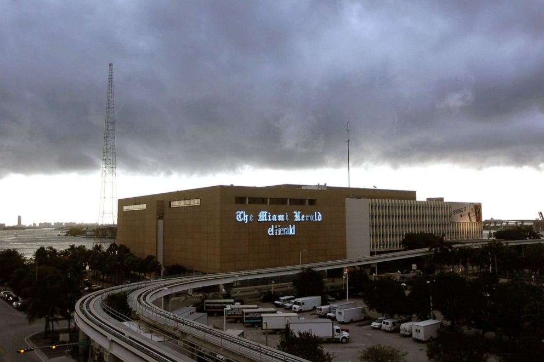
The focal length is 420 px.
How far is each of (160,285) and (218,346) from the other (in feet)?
118

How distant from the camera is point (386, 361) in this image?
109ft

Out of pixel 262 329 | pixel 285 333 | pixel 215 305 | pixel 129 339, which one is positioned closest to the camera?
pixel 129 339

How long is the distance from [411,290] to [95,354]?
40088mm

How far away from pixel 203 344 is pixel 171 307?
119 feet

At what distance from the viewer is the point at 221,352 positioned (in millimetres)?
30141

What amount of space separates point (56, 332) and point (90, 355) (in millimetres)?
15426

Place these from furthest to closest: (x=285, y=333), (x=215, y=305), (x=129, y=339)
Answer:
(x=215, y=305)
(x=285, y=333)
(x=129, y=339)

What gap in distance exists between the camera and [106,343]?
36.4 meters

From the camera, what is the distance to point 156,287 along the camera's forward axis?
204ft

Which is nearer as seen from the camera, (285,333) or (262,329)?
(285,333)

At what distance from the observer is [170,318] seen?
38.2 meters

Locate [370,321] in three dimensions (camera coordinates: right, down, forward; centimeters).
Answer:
(1382, 1979, 5881)

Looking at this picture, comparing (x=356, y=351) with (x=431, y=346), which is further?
(x=356, y=351)

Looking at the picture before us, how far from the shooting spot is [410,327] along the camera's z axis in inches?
1962

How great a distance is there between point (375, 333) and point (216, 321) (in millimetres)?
21794

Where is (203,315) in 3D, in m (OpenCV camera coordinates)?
(-8.66, 17.03, 53.09)

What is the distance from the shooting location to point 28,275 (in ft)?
221

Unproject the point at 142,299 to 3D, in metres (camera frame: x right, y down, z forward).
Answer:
(-15.97, 14.65, 51.56)

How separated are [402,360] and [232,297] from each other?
4449cm

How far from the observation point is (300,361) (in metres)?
26.4

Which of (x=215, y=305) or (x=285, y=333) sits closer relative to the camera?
(x=285, y=333)

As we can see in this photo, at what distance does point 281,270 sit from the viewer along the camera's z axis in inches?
3076
